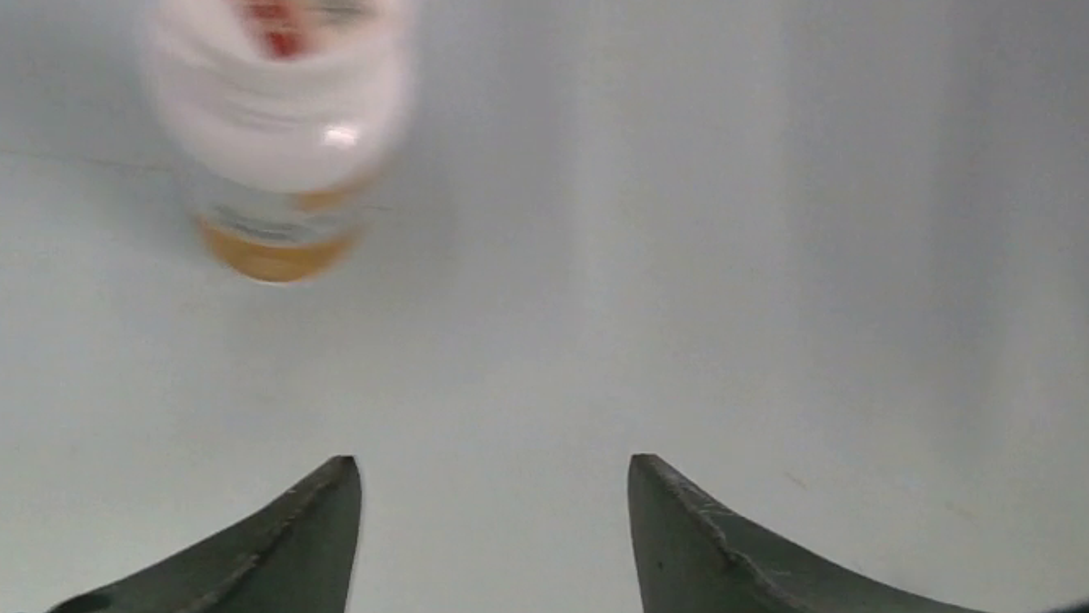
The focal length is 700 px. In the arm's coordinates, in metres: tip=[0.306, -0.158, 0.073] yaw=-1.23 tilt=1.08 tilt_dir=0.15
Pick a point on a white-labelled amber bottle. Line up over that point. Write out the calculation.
White-labelled amber bottle: at (274, 134)
Where the gripper would land: (427, 487)
Gap right in the picture ≈ -0.048 m
Gap up in the picture ≈ 0.057 m
Picture right, in the arm's axes = (cos(yaw), sin(yaw)) = (cos(-1.23), sin(-1.23)) = (0.334, -0.942)
Picture up, in the arm's axes = (-sin(yaw), cos(yaw)) = (0.942, 0.334)
Move = gap right * picture right + gap up * picture up = -0.048 * (0.334, -0.942) + 0.057 * (0.942, 0.334) = (0.038, 0.064) m
New position = tip + move = (0.306, -0.158) + (0.038, 0.064) = (0.344, -0.094) m
Distance to move = sqrt(0.038^2 + 0.064^2) = 0.074 m
Already lined up (within 0.02 m)? 0.074 >= 0.02, so no
